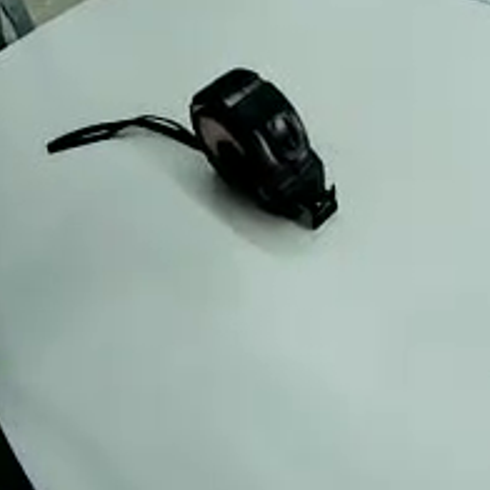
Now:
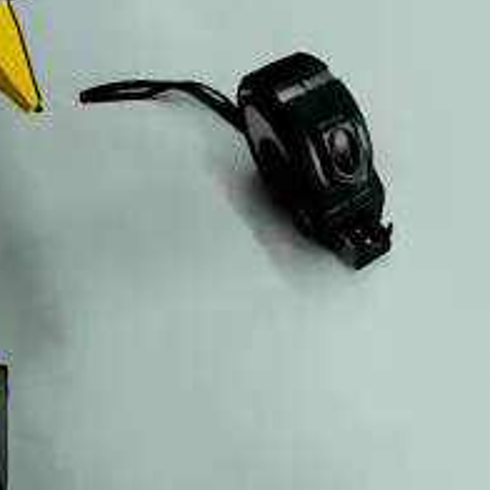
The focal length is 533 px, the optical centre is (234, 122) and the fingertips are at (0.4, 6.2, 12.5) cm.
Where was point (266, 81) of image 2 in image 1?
[213, 94]
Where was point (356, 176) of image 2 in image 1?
[298, 153]
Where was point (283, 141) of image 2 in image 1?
[236, 137]
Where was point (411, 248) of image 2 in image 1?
[357, 214]
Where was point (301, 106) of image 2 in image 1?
[244, 107]
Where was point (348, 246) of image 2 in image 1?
[304, 212]
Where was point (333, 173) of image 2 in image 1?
[281, 153]
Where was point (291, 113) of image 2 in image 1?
[238, 114]
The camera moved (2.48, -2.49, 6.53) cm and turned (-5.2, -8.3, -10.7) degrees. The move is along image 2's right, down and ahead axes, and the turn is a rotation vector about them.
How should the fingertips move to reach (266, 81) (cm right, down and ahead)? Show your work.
Match in image 1: (213, 94)
Lens distortion: small
With the camera's turn undone = (213, 94) rotated by (5.2, 8.3, 10.7) degrees = (300, 49)
Disparity in x = 300 - 266 = 34 px
Pixels from centre = 300 - 234 = 66 px
Depth = (focal length * move right - pixels from centre * move ahead) / disparity = (533 * 2.48 - 66 * 6.53) / 34 = (1321.84 - 430.98) / 34 = 890.86 / 34 = 26.2 cm
Right of the camera = (x - centre x) * depth / focal length = (266 - 234) * 26.2 / 533 = 1.6 cm
Down from the camera = (y - centre y) * depth / focal length = (81 - 122) * 26.2 / 533 = -2.0 cm
Offset = (right, down, depth) - fingertips = (1.6, -2.0, 26.2) - (0.4, 6.2, 12.5) = (1.2, -8.2, 13.7) cm
Is that point where the fingertips would close? no
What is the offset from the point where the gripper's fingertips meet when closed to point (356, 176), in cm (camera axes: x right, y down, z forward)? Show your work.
Match in image 1: (298, 153)
Lens distortion: small
With the camera's turn undone = (298, 153) rotated by (5.2, 8.3, 10.7) degrees = (375, 124)
Disparity in y = 124 - 176 = -52 px
Pixels from centre = 124 - 122 = 2 px
Depth = (focal length * move down - pixels from centre * move ahead) / disparity = (533 * (-2.49) - 2 * 6.53) / (-52) = (-1327.17 - 13.06) / (-52) = -1340.23 / (-52) = 25.8 cm
Right of the camera = (x - centre x) * depth / focal length = (356 - 234) * 25.8 / 533 = 5.9 cm
Down from the camera = (y - centre y) * depth / focal length = (176 - 122) * 25.8 / 533 = 2.6 cm
Offset = (right, down, depth) - fingertips = (5.9, 2.6, 25.8) - (0.4, 6.2, 12.5) = (5.5, -3.6, 13.3) cm
Is that point where the fingertips would close? no
